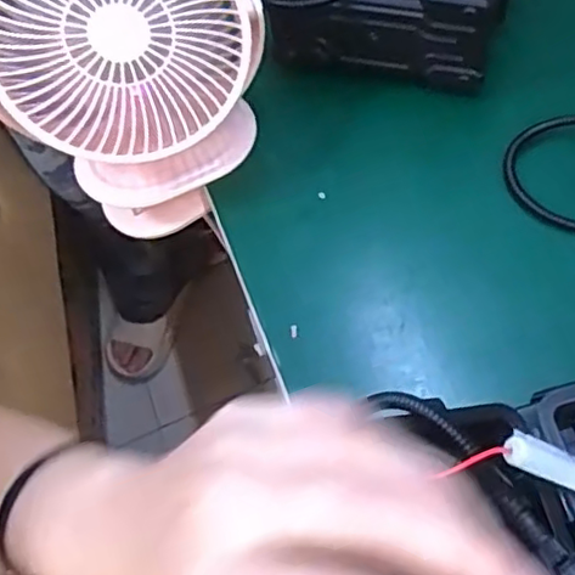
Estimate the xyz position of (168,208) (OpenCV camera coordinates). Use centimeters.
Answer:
(-8.4, -6.0, 52.3)

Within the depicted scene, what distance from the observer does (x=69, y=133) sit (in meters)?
0.427

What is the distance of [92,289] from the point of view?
1.162m

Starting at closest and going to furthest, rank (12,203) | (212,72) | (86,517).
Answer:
(86,517) → (212,72) → (12,203)

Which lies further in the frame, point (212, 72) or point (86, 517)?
point (212, 72)

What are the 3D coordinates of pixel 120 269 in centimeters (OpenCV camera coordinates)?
(-25.3, -3.4, 114.1)

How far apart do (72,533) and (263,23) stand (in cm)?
31.2

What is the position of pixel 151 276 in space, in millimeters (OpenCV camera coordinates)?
(-208, -23, 1149)

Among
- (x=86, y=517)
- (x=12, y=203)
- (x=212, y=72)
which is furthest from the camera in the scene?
(x=12, y=203)

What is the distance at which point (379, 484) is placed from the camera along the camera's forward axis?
7.71 inches

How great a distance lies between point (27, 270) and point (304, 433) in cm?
71.4

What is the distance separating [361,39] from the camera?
18.85 inches

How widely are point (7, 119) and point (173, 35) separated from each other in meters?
0.109

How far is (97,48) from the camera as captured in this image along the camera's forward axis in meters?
0.416

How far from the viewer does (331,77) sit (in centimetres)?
50.8

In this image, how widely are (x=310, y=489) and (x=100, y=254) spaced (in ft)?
3.202

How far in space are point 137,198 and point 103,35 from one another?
119 mm

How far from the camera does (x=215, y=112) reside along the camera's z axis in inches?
17.04

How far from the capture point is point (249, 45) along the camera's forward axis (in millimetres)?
436

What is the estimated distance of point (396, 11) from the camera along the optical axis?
44.2 centimetres

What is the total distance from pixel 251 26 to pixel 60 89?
4.69 inches

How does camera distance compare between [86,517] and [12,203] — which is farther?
[12,203]

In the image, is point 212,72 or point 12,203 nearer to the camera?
point 212,72
